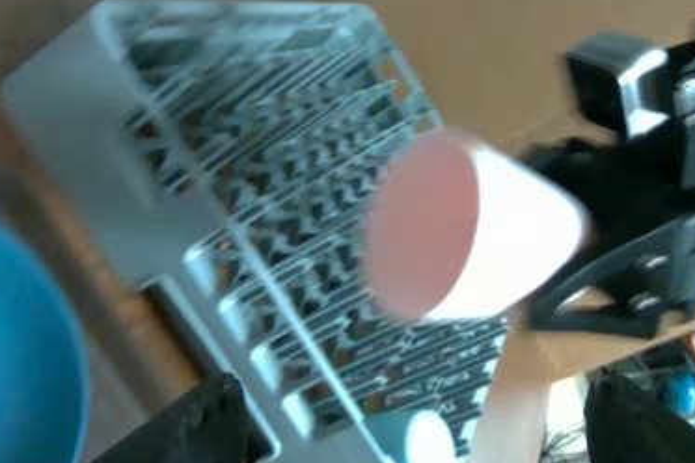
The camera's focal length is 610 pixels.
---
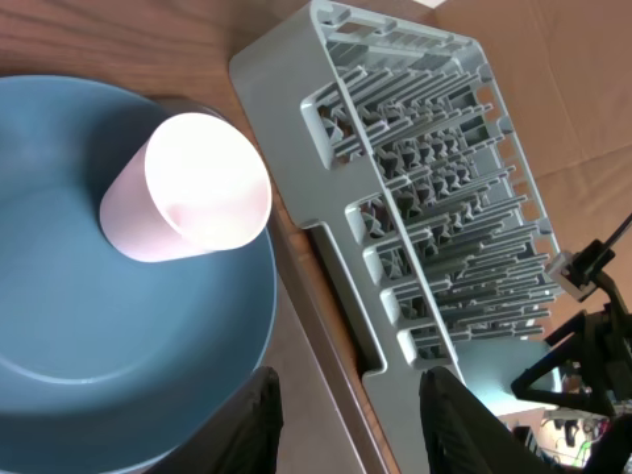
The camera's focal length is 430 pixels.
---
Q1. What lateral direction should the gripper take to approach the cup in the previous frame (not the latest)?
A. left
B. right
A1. B.

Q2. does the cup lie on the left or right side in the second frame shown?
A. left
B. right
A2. A.

